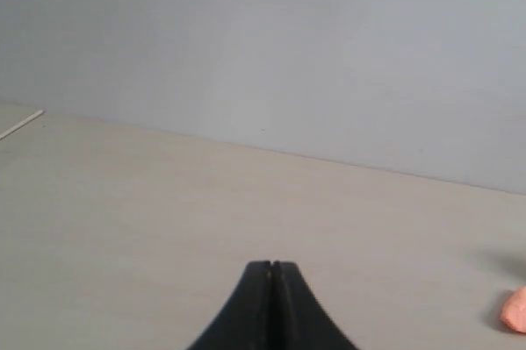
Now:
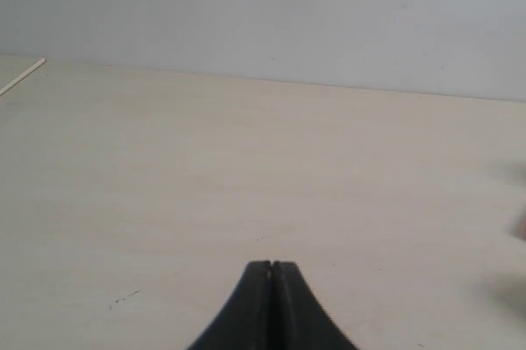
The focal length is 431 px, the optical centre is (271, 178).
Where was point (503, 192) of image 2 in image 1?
[476, 278]
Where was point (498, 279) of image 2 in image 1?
out of view
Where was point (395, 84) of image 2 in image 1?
[377, 163]
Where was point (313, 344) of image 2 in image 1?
on the gripper
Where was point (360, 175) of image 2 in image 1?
[341, 250]
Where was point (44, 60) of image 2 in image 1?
[42, 111]
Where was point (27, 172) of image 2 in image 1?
[12, 223]
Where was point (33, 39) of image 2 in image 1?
[35, 91]
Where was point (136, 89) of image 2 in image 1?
[130, 146]
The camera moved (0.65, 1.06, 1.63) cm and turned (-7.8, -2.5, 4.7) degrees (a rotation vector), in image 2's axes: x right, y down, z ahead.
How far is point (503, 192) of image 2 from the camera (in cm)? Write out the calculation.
In image 1: (476, 278)
Lens distortion: small
Without the rotation = (476, 278) rotated by (7.8, 2.5, -4.7) degrees = (500, 201)
Parallax in y = 201 - 192 = 9 px, too small to triangulate
Depth by eye: about 46.9 cm
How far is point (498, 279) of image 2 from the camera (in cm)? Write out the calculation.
In image 1: out of view, so can't triangulate
Depth by eye: about 36.5 cm
